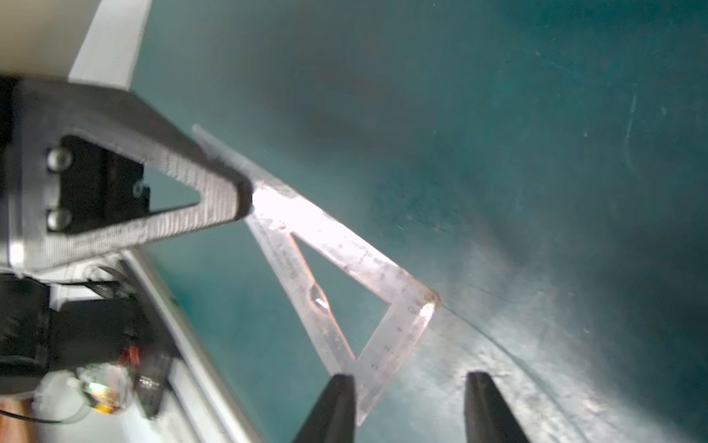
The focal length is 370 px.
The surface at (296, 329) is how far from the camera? 0.257 meters
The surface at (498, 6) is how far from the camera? 0.180 meters
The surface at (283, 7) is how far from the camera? 0.316 meters
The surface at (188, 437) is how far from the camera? 0.331 meters
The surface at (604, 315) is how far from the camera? 0.138 meters
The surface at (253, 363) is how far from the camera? 0.284 meters
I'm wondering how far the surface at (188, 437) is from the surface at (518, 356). 0.286 meters
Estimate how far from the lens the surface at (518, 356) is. 0.158 meters
